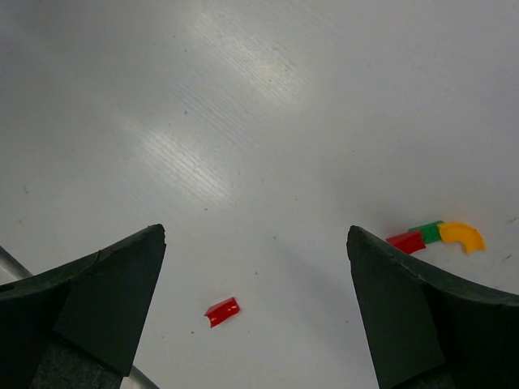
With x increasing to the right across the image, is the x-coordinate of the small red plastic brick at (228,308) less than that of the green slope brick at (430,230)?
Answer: Yes
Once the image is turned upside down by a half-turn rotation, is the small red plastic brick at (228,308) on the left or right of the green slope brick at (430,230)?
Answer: Right
